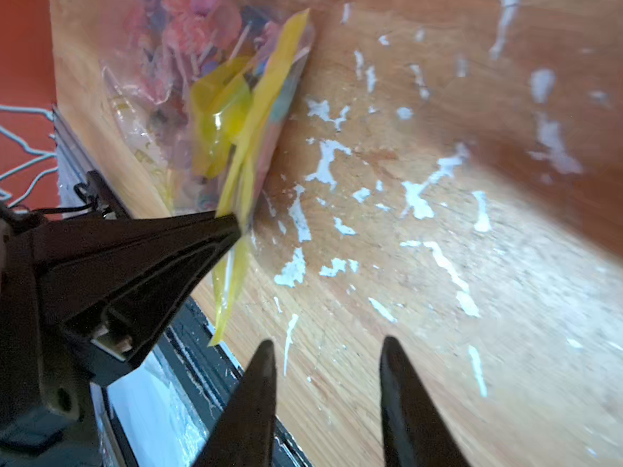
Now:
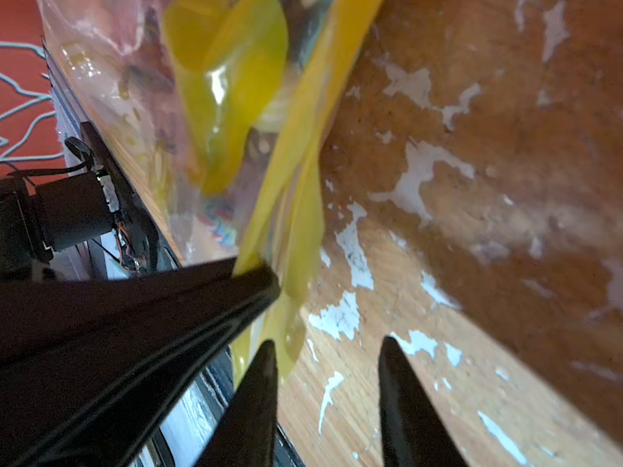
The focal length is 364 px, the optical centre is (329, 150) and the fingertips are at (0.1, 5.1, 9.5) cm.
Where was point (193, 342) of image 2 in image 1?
[196, 250]
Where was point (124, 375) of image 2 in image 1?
[166, 257]
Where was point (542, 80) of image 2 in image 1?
[370, 101]
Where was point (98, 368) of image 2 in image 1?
[153, 252]
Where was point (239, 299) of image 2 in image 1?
[219, 229]
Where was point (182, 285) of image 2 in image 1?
[189, 221]
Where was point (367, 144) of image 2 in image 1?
[302, 146]
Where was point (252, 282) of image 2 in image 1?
[225, 221]
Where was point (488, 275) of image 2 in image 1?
[363, 207]
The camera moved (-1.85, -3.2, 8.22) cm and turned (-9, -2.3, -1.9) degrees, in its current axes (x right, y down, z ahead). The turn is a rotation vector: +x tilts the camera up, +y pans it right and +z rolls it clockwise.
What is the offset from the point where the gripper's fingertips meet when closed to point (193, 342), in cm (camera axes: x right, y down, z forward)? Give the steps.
Match in image 1: (196, 250)
Lens distortion: small
Without the rotation = (196, 250) rotated by (9, 2.3, 1.9) degrees = (214, 186)
Parallax in y = 186 − 342 = -156 px
Pixels from centre = 186 − 150 = 36 px
Depth = (focal length × move down − pixels from centre × move ahead) / parallax = (364 × (-3.2) − 36 × 8.22) / (-156) = (-1164.8 − 295.92) / (-156) = -1460.72 / (-156) = 9.4 cm
Right of the camera ≈ -3.5 cm
Down from the camera ≈ 4.6 cm
From the fingertips = (right, down, depth) − fingertips = (-3.5, 4.6, 9.4) − (0.1, 5.1, 9.5) = (-3.6, -0.5, -0.1) cm
Would closing now pinch that exact spot? maybe
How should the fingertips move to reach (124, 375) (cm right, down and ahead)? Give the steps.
Match in image 1: (166, 257)
Lens distortion: small
Without the rotation = (166, 257) rotated by (9, 2.3, 1.9) degrees = (186, 191)
Parallax in y = 191 − 375 = -184 px
Pixels from centre = 191 − 150 = 41 px
Depth = (focal length × move down − pixels from centre × move ahead) / parallax = (364 × (-3.2) − 41 × 8.22) / (-184) = (-1164.8 − 337.02) / (-184) = -1501.82 / (-184) = 8.2 cm
Right of the camera ≈ -4.6 cm
Down from the camera ≈ 4.7 cm
From the fingertips = (right, down, depth) − fingertips = (-4.6, 4.7, 8.2) − (0.1, 5.1, 9.5) = (-4.7, -0.4, -1.3) cm
Would closing now pinch that exact spot? maybe
